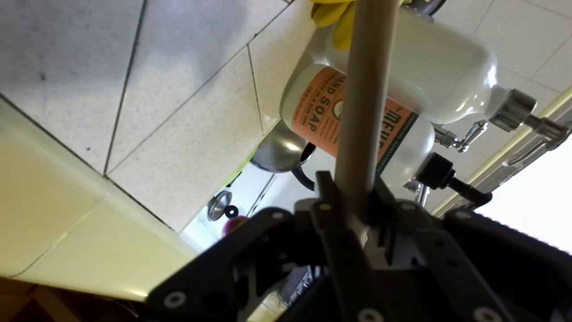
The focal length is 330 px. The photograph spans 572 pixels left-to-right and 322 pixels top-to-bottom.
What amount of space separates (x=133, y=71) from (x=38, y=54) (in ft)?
0.12

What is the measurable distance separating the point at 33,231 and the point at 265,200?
94.2 centimetres

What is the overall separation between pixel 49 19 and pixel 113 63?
28 mm

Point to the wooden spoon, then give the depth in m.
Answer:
(368, 89), 0.135 m

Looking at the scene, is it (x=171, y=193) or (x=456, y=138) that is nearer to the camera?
(x=171, y=193)

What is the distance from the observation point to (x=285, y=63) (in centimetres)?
26.0

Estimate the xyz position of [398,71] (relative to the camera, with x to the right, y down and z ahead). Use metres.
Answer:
(0.090, -0.075, 0.269)

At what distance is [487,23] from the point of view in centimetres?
51.1

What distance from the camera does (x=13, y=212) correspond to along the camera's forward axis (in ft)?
0.42

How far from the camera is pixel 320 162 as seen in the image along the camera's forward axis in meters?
0.79

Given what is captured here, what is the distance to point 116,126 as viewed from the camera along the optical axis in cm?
14.9

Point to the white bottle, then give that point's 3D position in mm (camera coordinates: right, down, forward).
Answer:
[447, 80], at (124, -64, 256)

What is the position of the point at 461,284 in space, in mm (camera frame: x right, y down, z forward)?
(42, 30, 79)

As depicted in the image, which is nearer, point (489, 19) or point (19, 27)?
point (19, 27)

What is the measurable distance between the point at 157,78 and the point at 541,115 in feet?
2.17

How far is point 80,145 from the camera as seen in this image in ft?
0.45

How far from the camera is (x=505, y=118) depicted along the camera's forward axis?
0.26 metres

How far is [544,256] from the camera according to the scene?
0.323 feet

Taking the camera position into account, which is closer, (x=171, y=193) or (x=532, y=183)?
(x=171, y=193)
